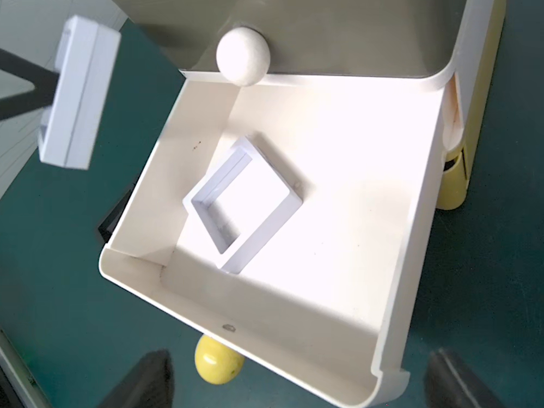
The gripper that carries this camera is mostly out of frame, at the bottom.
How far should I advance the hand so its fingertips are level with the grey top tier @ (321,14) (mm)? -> 116 millimetres
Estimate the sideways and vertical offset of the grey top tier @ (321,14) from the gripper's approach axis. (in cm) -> 1.2 centimetres to the right, 7.3 centimetres up
